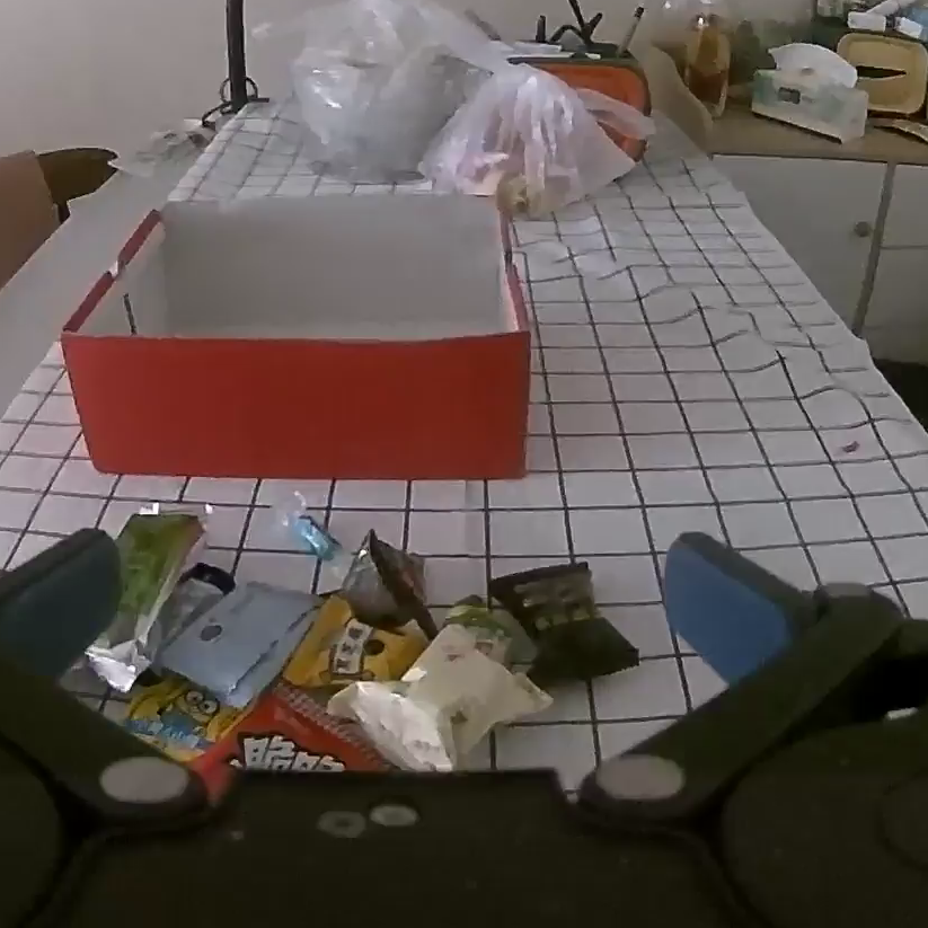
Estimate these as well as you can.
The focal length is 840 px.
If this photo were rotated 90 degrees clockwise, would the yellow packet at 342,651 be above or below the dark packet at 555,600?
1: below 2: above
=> 2
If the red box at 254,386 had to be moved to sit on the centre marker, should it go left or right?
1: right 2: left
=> 1
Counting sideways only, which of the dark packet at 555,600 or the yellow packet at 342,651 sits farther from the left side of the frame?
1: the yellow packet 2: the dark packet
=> 2
